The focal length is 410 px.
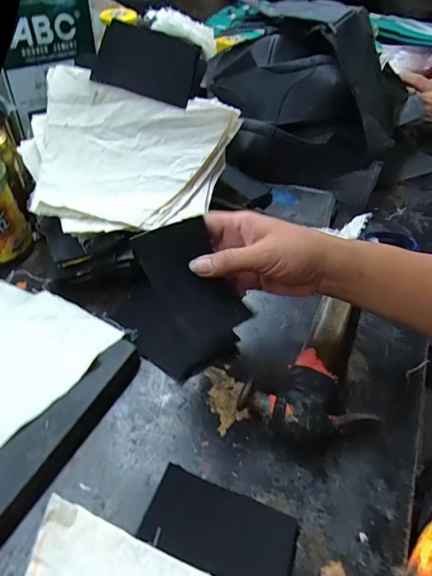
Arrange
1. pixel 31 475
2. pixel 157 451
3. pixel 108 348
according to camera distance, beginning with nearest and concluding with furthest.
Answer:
pixel 31 475
pixel 157 451
pixel 108 348

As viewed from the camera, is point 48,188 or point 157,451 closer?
point 157,451

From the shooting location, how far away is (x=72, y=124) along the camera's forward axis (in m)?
0.46

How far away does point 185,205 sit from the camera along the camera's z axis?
17.50 inches

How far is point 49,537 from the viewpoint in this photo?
0.941ft

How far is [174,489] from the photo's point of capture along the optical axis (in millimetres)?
315

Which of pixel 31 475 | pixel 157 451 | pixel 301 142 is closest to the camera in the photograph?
pixel 31 475

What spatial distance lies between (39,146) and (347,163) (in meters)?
0.39

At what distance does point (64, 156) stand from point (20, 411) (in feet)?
0.90

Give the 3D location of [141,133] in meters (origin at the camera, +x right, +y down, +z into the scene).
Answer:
(-0.083, -0.171, 0.455)

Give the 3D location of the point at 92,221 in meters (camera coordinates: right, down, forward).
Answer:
(-0.125, -0.068, 0.417)

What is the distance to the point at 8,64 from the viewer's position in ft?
1.75

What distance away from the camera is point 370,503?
31.4 cm

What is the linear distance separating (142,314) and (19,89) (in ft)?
1.22

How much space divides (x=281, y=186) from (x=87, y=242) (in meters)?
0.29

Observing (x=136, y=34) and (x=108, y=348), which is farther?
(x=136, y=34)

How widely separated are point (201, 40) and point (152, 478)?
80.9 centimetres

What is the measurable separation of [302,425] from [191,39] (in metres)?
0.78

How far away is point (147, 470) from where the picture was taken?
0.33 meters

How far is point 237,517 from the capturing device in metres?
0.30

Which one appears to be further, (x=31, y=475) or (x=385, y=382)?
(x=385, y=382)

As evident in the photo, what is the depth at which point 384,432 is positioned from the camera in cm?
35.1

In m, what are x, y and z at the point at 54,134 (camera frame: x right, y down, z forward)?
(-0.180, -0.171, 0.458)
